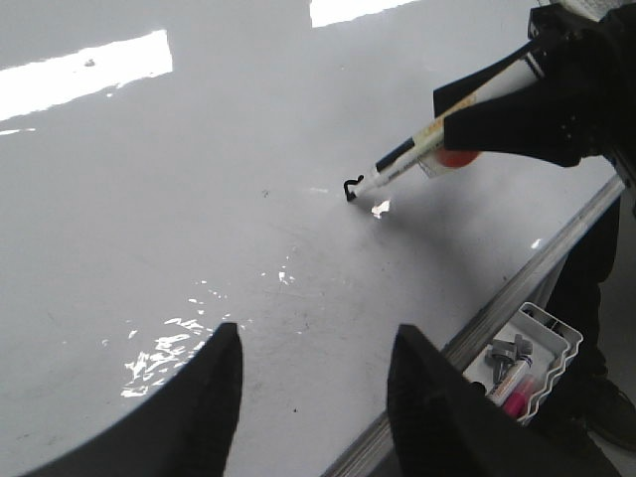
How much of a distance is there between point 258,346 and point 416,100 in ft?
0.72

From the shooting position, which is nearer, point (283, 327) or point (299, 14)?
point (283, 327)

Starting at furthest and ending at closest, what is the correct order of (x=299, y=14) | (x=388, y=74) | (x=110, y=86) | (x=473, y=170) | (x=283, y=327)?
(x=473, y=170)
(x=388, y=74)
(x=299, y=14)
(x=283, y=327)
(x=110, y=86)

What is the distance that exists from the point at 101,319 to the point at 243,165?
4.24 inches

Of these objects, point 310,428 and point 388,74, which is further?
point 388,74

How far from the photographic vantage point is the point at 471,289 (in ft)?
1.20

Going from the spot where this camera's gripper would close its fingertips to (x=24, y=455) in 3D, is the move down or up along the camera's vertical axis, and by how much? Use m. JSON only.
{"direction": "down", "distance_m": 0.059}

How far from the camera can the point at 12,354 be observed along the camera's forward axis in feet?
0.65

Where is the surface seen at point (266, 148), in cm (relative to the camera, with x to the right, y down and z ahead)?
(-3.0, -4.1, 28.5)

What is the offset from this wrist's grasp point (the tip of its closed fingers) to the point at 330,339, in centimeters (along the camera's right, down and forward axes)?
(0.7, 3.6, 16.6)

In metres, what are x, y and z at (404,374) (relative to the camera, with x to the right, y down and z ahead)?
(0.017, 0.031, 0.099)

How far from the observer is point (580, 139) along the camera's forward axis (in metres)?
0.26

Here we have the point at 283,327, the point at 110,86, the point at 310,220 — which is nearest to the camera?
the point at 110,86

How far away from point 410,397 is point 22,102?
212mm

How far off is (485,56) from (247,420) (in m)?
0.36

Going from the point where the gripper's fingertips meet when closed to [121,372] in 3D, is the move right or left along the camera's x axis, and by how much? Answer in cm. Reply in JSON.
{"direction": "left", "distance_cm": 8.6}

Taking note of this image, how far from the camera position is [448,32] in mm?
413

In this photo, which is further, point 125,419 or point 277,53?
point 277,53

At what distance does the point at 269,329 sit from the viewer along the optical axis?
0.26 metres

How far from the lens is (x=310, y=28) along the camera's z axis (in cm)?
32.4

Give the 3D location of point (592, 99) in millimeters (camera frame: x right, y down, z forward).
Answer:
(136, -59, 245)

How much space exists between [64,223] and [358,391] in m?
0.18

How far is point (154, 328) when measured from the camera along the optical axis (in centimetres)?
22.9

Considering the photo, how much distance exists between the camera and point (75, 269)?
21.6 cm

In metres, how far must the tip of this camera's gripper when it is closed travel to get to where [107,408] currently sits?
0.14

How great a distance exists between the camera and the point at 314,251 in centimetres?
29.0

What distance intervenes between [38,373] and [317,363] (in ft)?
0.44
